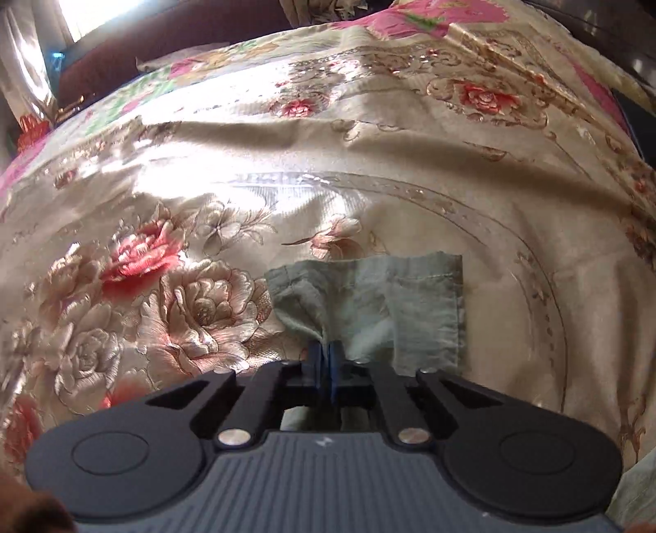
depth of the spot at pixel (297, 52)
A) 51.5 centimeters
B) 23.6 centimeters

A)

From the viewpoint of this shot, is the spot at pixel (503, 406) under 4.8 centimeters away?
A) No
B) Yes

A)

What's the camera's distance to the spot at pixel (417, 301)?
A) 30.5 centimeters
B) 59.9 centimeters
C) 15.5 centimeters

C)

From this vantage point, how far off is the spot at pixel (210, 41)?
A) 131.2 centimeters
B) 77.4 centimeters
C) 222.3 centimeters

A)

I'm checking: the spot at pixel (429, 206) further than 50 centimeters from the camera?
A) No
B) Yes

A)

